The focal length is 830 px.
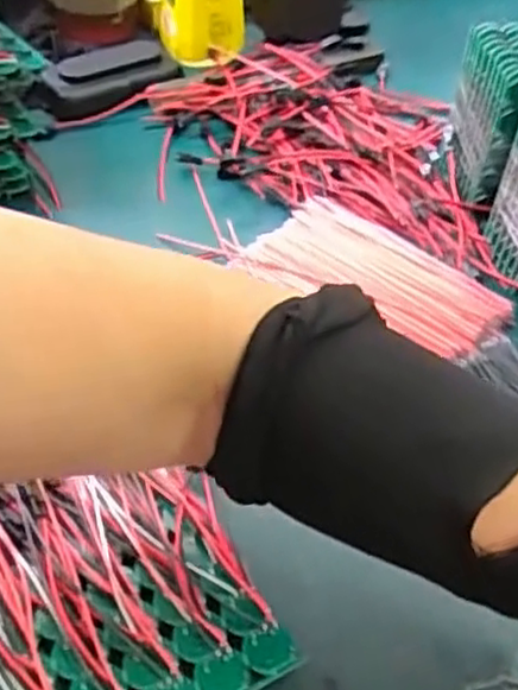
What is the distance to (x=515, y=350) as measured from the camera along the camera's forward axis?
0.460 m

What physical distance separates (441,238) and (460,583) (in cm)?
30.9

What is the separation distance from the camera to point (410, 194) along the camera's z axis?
22.02 inches

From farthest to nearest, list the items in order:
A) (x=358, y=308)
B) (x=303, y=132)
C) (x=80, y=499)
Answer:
1. (x=303, y=132)
2. (x=80, y=499)
3. (x=358, y=308)

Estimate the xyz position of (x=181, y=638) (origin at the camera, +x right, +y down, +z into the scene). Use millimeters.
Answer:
(-31, 119, 340)

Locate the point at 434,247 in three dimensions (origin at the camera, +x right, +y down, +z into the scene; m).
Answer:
(0.115, -0.064, 0.535)

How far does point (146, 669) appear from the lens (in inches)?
12.99

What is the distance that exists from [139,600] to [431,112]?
18.69 inches

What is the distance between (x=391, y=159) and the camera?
566 mm

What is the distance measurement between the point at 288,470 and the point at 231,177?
34.8 cm

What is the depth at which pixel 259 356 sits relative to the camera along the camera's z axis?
0.258 metres

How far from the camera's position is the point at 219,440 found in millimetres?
281

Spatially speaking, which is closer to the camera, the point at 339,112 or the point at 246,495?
the point at 246,495

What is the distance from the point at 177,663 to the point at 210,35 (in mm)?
524

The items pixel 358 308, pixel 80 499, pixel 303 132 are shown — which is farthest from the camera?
pixel 303 132

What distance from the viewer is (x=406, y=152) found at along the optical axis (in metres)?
0.578

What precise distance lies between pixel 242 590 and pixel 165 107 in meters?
0.414

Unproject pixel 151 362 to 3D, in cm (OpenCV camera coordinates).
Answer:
(-3.4, 0.6, 26.8)

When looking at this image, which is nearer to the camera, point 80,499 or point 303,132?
point 80,499

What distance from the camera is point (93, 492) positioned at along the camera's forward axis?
38.2cm

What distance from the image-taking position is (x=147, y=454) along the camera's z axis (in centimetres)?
27.7

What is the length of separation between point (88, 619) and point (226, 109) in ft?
1.348
